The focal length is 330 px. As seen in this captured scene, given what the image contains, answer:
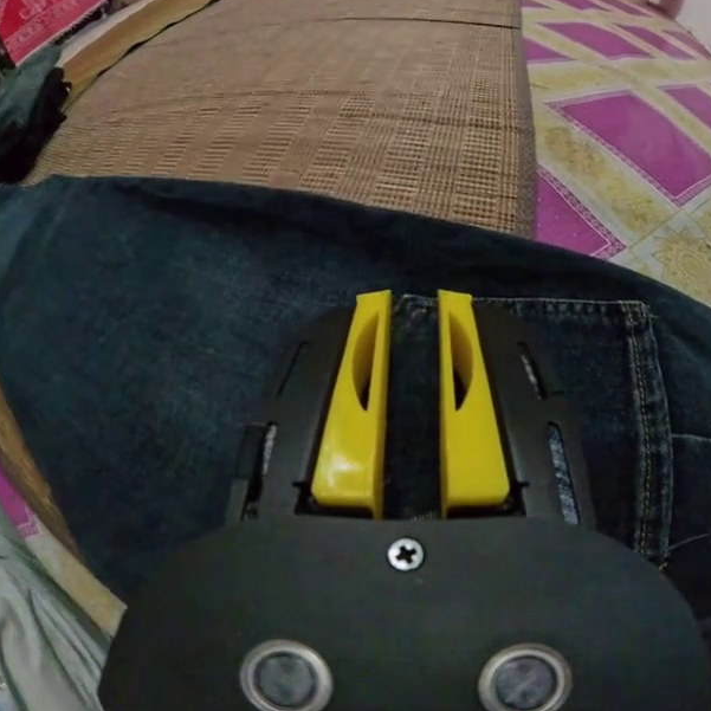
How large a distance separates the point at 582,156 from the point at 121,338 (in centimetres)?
47.2

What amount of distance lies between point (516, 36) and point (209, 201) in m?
0.587

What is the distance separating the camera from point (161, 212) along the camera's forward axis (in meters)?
0.281

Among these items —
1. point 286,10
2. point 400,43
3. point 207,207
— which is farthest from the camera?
point 286,10

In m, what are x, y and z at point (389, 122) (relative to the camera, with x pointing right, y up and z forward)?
(0.028, 0.242, 0.291)

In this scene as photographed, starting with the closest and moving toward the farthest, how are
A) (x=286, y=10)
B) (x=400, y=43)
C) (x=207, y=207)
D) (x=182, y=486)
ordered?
(x=182, y=486) < (x=207, y=207) < (x=400, y=43) < (x=286, y=10)

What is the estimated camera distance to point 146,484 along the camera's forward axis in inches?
7.94

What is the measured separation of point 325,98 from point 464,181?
22.1 cm

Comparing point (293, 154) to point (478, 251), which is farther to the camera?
point (293, 154)

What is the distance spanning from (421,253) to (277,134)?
238 mm

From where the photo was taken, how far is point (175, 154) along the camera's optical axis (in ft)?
1.087

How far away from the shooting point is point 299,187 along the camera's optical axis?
10.91 inches

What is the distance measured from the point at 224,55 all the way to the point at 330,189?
50.4cm

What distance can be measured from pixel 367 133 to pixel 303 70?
215 millimetres

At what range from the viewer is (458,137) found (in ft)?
0.883

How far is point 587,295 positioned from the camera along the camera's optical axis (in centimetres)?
17.7

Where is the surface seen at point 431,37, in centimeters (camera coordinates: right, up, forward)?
(10.1, 51.1, 36.7)

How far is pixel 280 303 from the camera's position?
0.230 metres

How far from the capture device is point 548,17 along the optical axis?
408 mm

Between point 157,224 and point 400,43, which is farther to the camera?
point 400,43

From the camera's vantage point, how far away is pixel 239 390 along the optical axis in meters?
0.214

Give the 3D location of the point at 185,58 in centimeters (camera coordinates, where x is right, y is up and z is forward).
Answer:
(-40.1, 58.6, 47.6)

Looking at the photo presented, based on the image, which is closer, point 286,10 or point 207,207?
point 207,207
